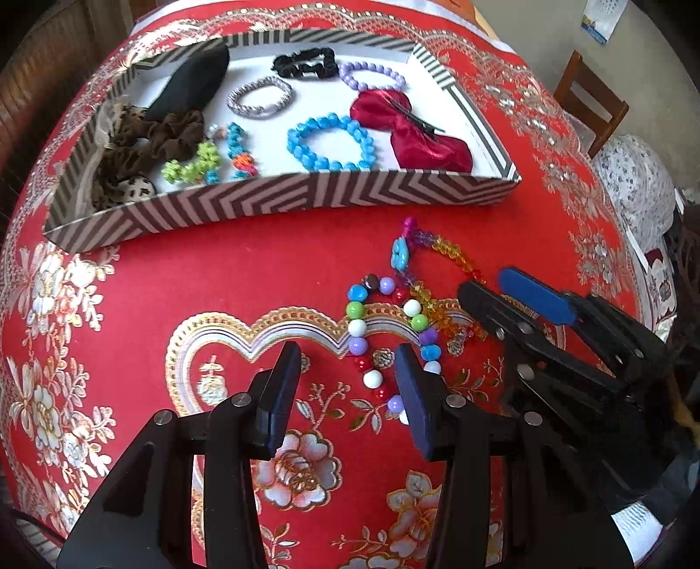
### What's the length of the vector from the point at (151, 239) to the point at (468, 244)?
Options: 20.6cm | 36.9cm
20.6cm

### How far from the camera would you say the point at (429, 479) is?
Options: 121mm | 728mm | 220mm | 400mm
121mm

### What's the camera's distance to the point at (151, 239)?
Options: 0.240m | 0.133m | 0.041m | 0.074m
0.133m

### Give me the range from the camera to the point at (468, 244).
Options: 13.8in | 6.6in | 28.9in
6.6in

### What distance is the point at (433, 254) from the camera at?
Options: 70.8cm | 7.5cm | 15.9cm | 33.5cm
15.9cm

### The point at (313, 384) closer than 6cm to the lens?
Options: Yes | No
No

